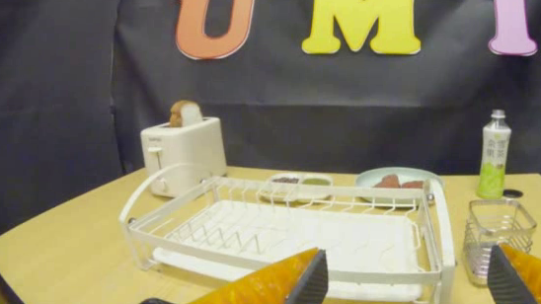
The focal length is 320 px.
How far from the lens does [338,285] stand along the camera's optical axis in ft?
1.102

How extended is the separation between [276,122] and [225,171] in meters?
0.239

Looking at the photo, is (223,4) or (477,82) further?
(223,4)

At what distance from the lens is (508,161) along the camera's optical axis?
2.483 ft

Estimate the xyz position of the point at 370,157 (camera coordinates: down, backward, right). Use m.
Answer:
(0.019, -0.895, 0.291)

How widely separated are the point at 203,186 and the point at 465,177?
651 mm

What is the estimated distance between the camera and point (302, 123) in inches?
36.75

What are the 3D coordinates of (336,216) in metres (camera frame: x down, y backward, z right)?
(0.128, -0.533, 0.107)

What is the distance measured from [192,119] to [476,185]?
27.86 inches

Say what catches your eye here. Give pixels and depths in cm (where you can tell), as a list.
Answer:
- wooden table (66, 259)
- white dish rack (284, 234): 49.0 cm
- cream toaster (183, 152): 64.8 cm
- small clear basket (498, 237)
- green-and-white bottle (494, 155): 53.1 cm

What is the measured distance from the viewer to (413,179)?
2.345 feet

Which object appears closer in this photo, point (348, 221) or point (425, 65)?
point (348, 221)

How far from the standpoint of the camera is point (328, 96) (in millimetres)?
899

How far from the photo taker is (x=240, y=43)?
36.89 inches

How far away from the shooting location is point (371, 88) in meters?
0.858

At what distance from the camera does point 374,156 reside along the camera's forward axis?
890mm

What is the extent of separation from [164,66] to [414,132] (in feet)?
2.780

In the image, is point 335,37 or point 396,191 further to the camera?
point 335,37
